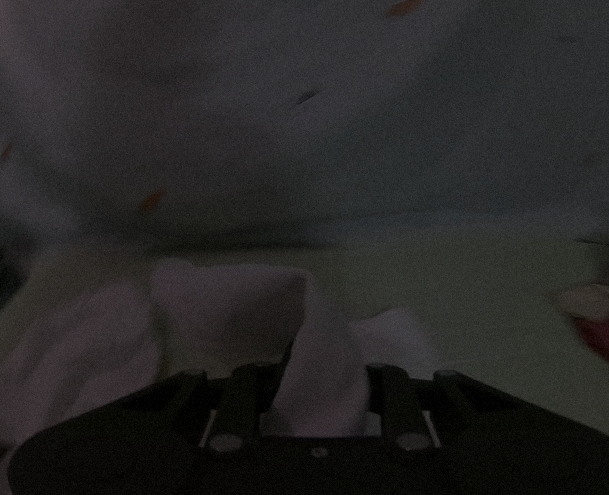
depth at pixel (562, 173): 46.4 cm
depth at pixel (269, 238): 53.9 cm
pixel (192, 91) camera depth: 41.3 cm
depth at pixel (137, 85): 40.1 cm
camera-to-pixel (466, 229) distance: 50.8 cm
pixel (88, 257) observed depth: 53.9 cm
